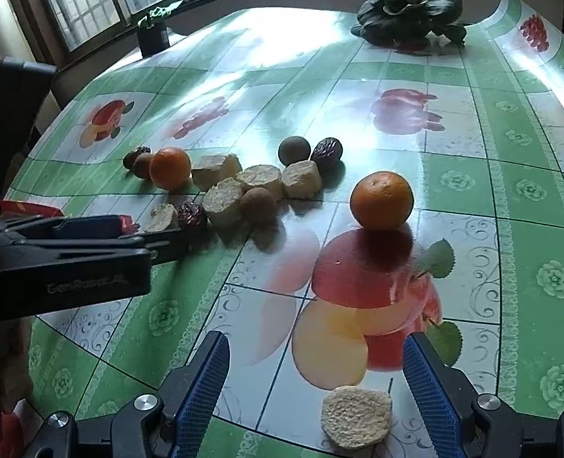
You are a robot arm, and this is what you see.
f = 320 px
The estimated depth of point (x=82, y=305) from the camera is 4.5 in.
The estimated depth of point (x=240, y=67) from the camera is 17.1 in.
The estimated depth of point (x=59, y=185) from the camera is 14.3 in.
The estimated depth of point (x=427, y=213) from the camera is 6.9 in.
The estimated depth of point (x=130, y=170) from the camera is 12.3 in.
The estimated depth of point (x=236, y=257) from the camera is 7.4 in.
